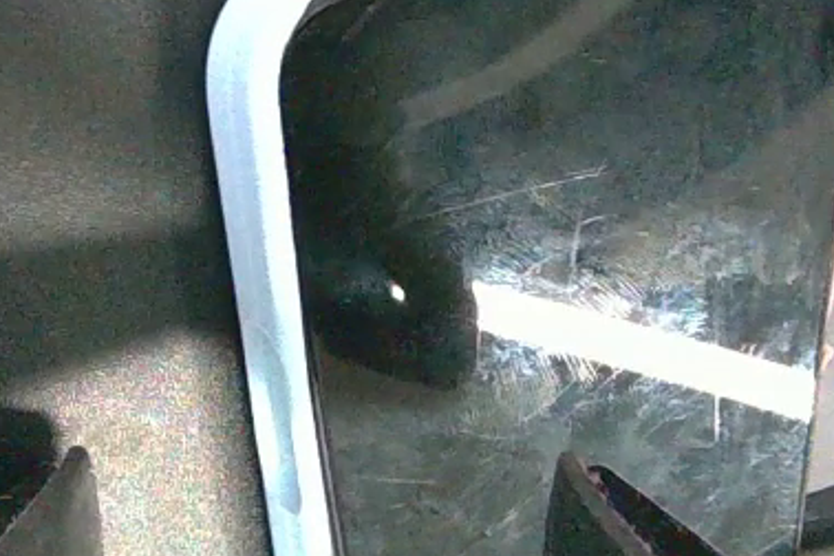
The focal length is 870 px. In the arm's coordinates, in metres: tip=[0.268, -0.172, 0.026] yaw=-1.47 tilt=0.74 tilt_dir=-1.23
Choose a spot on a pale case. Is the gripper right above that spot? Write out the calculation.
Pale case: pixel (252, 340)
Going straight down, the gripper lands at: (288, 487)
Error right in the image ~ 0.002 m
Error up in the image ~ 0.015 m
Image right, in the arm's axes = (cos(yaw), sin(yaw)) = (cos(-1.47), sin(-1.47)) = (0.101, -0.995)
Image up, in the arm's axes = (-sin(yaw), cos(yaw)) = (0.995, 0.101)
Move = error right * image right + error up * image up = 0.002 * (0.101, -0.995) + 0.015 * (0.995, 0.101) = (0.015, 0.000) m
New position = tip + move = (0.268, -0.172) + (0.015, 0.000) = (0.283, -0.172) m
Length of the move = sqrt(0.015**2 + 0.000**2) = 0.015 m
Lined up (within 0.02 m)? 0.015 < 0.02, so yes
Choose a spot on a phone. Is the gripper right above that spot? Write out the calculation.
Phone: pixel (581, 340)
Going straight down, the gripper lands at: (288, 487)
Error right in the image ~ 0.035 m
Error up in the image ~ 0.012 m
Image right, in the arm's axes = (cos(yaw), sin(yaw)) = (cos(-1.47), sin(-1.47)) = (0.101, -0.995)
Image up, in the arm's axes = (-sin(yaw), cos(yaw)) = (0.995, 0.101)
Move = error right * image right + error up * image up = 0.035 * (0.101, -0.995) + 0.012 * (0.995, 0.101) = (0.015, -0.034) m
New position = tip + move = (0.268, -0.172) + (0.015, -0.034) = (0.283, -0.206) m
Length of the move = sqrt(0.015**2 + (-0.034)**2) = 0.037 m
Lined up (within 0.02 m)? 0.037 >= 0.02, so no
